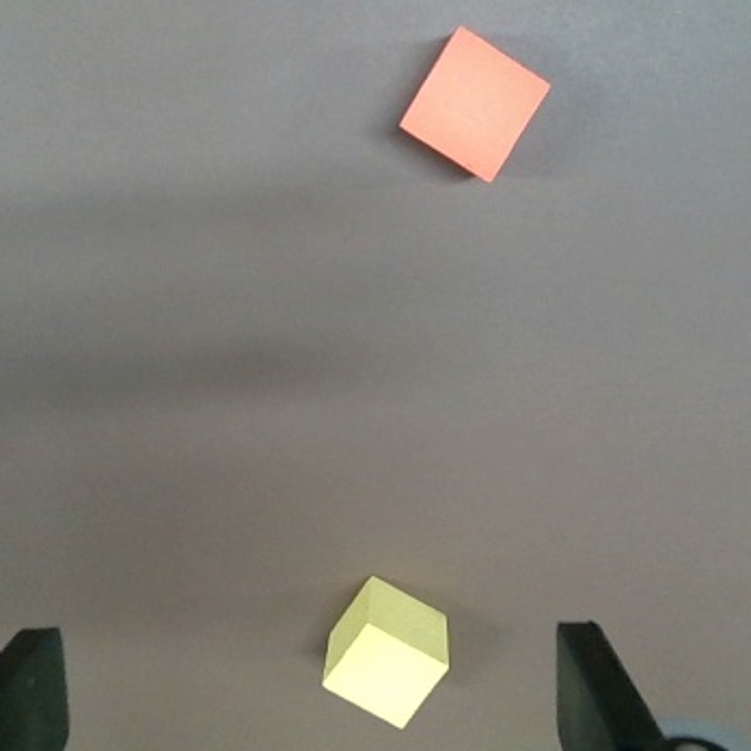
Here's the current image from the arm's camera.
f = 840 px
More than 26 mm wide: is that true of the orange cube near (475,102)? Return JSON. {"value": true}
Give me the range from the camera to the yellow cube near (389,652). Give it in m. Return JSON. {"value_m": 0.547}
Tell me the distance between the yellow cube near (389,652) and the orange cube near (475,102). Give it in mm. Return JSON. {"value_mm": 351}
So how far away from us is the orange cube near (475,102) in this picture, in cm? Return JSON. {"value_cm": 45.3}
